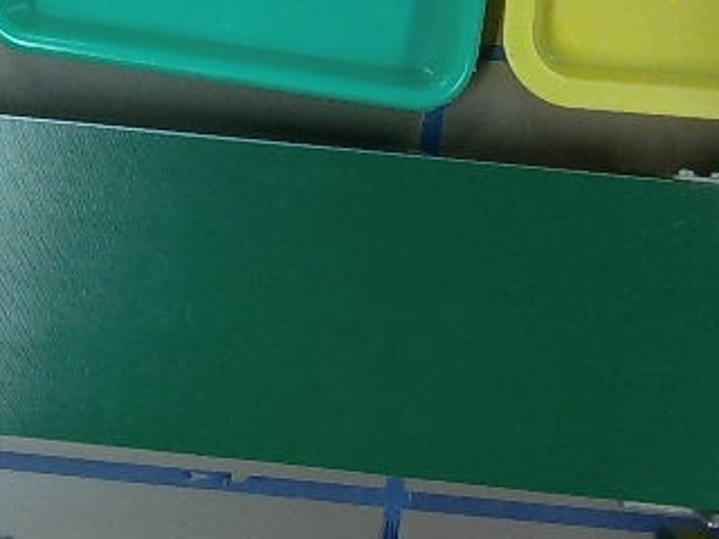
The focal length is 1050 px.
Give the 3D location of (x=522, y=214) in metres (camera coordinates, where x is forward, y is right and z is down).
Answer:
(0.485, 0.074, -0.025)

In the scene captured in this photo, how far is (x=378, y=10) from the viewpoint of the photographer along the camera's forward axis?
536mm

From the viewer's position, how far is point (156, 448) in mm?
487

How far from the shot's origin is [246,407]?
488mm

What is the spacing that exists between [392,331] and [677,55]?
21.2 cm

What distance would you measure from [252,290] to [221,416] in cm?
6.0

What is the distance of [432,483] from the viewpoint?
57.0 centimetres

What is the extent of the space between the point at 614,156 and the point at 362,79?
5.46 inches

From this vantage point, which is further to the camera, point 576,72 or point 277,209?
point 576,72

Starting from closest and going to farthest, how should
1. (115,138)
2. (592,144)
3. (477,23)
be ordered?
(115,138), (477,23), (592,144)

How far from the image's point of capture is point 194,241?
18.77 inches

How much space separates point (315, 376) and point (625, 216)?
0.520 ft

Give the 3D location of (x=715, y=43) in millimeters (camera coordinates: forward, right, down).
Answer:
(549, 182, -116)

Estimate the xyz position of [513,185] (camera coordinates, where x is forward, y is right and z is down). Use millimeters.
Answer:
(483, 69, -39)

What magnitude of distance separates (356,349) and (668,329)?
5.59 inches

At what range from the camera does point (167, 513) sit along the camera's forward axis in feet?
1.850

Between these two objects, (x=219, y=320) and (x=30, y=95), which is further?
(x=30, y=95)

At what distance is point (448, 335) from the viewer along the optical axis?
490 mm

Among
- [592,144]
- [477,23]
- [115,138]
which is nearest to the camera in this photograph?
[115,138]

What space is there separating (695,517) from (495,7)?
0.284m

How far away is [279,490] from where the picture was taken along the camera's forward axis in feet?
1.855

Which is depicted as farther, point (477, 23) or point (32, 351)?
point (477, 23)

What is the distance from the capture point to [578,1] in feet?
1.777
